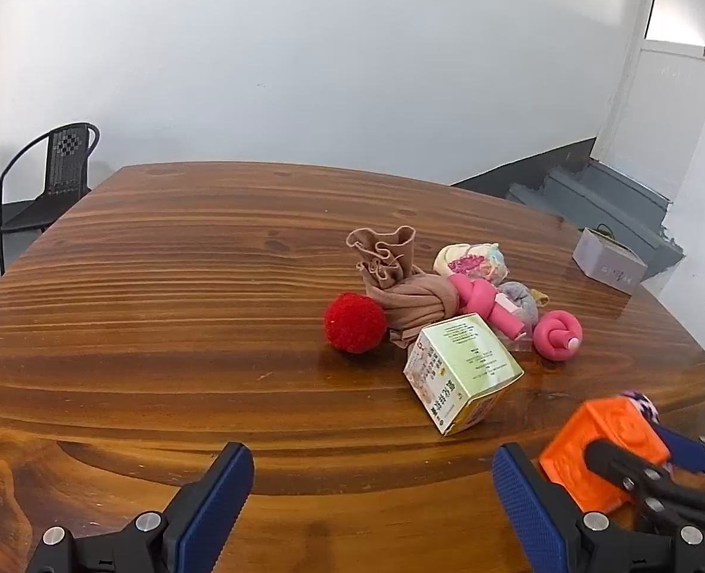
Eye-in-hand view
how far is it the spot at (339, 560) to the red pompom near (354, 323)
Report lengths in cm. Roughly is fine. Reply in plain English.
I'd say 14 cm.
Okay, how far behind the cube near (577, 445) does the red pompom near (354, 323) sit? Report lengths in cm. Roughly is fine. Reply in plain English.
Looks like 7 cm.
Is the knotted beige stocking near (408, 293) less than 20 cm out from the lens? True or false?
false
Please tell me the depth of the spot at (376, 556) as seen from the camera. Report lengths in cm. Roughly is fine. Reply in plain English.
Looks like 13 cm.
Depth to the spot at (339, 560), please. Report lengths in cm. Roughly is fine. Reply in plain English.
Somewhere near 13 cm.
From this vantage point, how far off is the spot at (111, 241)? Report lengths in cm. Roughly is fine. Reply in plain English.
About 33 cm from the camera.
